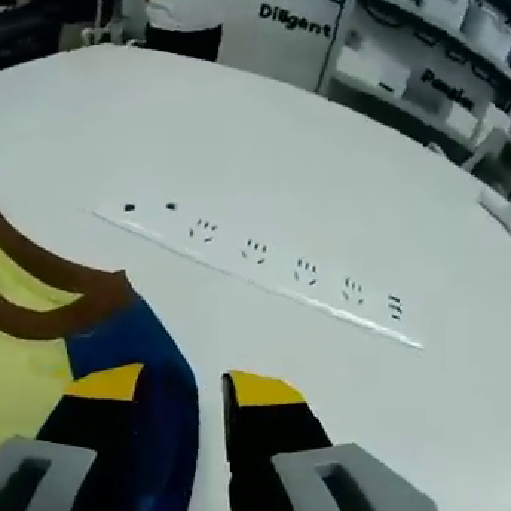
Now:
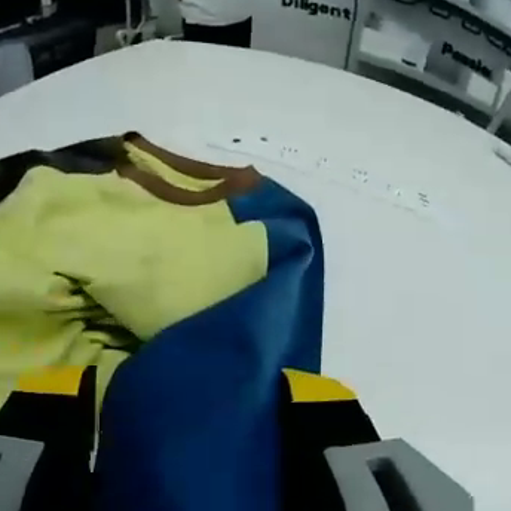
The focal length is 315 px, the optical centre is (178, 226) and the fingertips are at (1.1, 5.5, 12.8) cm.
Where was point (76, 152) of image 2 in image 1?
out of view
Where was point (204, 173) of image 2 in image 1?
[59, 277]
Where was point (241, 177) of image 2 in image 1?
[101, 294]
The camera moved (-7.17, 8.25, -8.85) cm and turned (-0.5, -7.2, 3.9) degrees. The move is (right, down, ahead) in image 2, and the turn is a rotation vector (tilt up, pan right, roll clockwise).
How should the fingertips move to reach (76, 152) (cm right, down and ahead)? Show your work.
In image 1: out of view, so can't triangulate
Depth ~ 30.2 cm
Right of the camera ~ -10.4 cm
Down from the camera ~ -7.6 cm
Offset = (right, down, depth) - fingertips = (-10.4, -7.6, 30.2) - (1.1, 5.5, 12.8) = (-11.5, -13.1, 17.4) cm
Would the fingertips close on that exact spot? no
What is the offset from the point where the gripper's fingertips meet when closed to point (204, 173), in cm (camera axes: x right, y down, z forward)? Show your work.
In image 1: (59, 277)
Lens distortion: small
Without the rotation = (59, 277) rotated by (0.5, 7.2, -3.9) degrees = (106, 279)
Parallax in y = 279 - 173 = 106 px
Pixels from centre = 279 - 226 = 53 px
Depth = (focal length * move down - pixels from centre * move ahead) / parallax = (315 * 8.25 - 53 * (-8.85)) / 106 = (2598.75 - (-469.05)) / 106 = 3067.8 / 106 = 28.9 cm
Right of the camera = (x - centre x) * depth / focal length = (204 - 178) * 28.9 / 315 = 2.4 cm
Down from the camera = (y - centre y) * depth / focal length = (173 - 226) * 28.9 / 315 = -4.9 cm
Offset = (right, down, depth) - fingertips = (2.4, -4.9, 28.9) - (1.1, 5.5, 12.8) = (1.3, -10.4, 16.1) cm
Would the fingertips close on that exact spot? no
